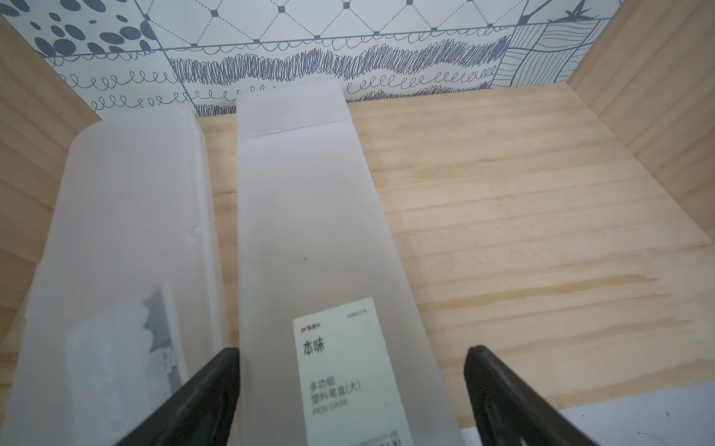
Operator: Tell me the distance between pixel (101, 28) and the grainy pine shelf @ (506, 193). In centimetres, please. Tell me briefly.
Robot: ~40.5 centimetres
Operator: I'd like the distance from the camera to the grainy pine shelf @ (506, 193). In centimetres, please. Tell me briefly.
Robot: Close to 16.1 centimetres.
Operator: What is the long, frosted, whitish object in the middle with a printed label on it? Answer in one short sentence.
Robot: It is a plastic pen case.
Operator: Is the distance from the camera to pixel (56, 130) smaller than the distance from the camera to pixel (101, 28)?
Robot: yep
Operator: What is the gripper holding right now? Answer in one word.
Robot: Nothing
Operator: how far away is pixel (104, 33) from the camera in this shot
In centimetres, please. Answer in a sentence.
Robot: It's roughly 25.6 centimetres from the lens.
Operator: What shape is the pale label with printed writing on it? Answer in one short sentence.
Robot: The label is rectangular.
